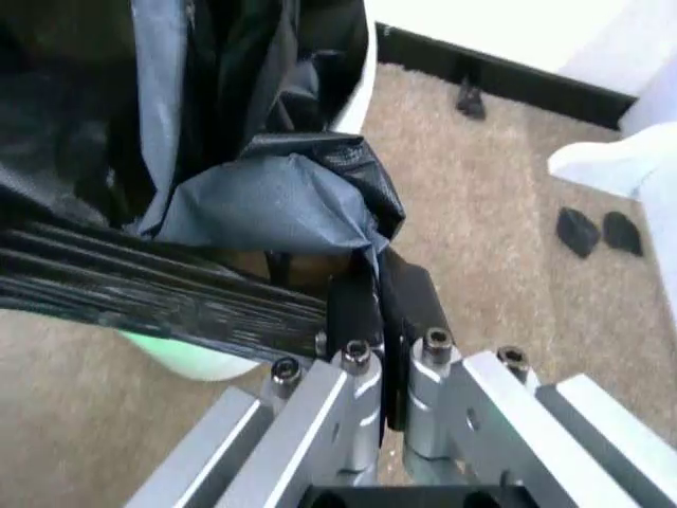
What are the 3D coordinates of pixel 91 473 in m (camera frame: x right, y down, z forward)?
(-0.242, 0.160, 0.336)

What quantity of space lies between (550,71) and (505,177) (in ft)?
0.54

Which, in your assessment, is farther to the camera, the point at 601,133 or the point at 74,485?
the point at 601,133

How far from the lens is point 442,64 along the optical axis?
0.59 metres

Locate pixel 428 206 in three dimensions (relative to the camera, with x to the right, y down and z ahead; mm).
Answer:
(137, -56, 509)

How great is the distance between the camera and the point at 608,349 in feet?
1.51

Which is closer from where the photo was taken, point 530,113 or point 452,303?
point 452,303

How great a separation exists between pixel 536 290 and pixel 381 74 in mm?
357

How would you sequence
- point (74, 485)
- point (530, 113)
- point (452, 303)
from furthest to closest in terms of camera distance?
1. point (530, 113)
2. point (452, 303)
3. point (74, 485)

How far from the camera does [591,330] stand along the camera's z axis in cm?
46.7

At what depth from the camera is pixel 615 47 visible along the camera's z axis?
52.0cm

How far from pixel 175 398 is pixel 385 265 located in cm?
33.8

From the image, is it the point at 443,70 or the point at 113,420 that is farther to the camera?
the point at 443,70

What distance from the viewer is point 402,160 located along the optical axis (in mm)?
534

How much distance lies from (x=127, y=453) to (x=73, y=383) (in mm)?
86

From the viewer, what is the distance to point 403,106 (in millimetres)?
573

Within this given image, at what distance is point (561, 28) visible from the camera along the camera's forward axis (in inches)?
20.13

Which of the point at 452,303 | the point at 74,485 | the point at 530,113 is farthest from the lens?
the point at 530,113

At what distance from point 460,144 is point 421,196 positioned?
115mm

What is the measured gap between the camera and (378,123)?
1.812 ft

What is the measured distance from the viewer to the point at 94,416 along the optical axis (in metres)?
0.35

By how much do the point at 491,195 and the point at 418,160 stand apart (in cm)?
12.1

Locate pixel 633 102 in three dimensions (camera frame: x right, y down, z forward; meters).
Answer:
(0.514, -0.202, 0.587)
